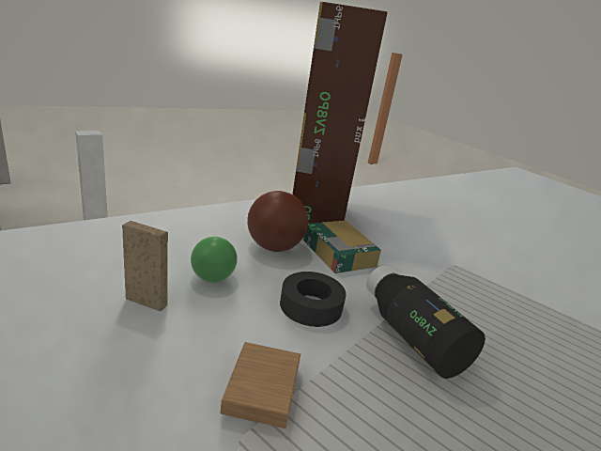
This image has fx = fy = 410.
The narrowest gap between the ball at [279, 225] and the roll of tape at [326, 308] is 4.8 cm.
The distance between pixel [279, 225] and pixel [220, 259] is 7.9 cm.
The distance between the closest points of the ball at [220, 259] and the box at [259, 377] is 8.6 cm.
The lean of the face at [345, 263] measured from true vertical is 0°.
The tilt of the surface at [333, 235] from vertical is 90°.
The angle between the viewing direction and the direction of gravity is 65°.
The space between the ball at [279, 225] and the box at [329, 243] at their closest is 1.0 cm.
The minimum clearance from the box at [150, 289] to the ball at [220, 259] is 3.6 cm.
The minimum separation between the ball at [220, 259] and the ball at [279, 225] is 3.9 cm.
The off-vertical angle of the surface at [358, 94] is 0°.
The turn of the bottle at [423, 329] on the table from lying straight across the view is 63°.
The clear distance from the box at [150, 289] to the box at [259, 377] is 8.4 cm.
